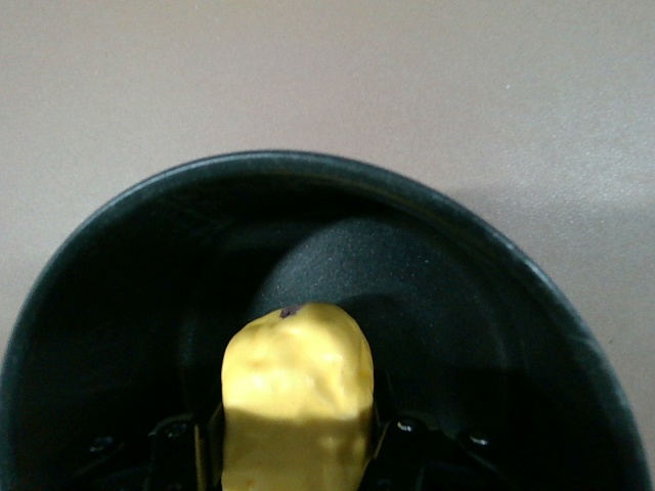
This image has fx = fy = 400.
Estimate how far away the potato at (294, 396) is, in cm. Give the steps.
Actual span ≈ 4.8 cm
Endpoints: (222, 396), (373, 396)
Span in pixels = 373 − 222 = 151 px
Distance from the camera = focal length × actual span / span in pixels = 400 × 4.8 / 151 = 12.7 cm
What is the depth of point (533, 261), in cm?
16.1
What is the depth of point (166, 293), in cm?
15.6
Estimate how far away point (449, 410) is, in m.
0.161
